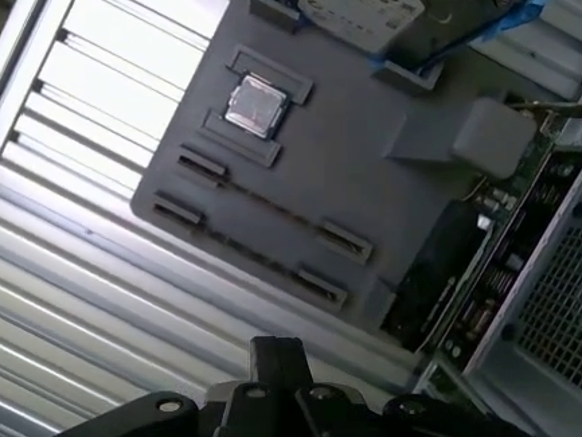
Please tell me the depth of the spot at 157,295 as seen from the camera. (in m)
0.377
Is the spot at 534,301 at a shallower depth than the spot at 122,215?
yes
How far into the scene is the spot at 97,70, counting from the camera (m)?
0.352
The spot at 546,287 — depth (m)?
0.316
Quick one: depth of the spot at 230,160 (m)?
0.359
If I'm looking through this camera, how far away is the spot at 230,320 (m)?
0.383
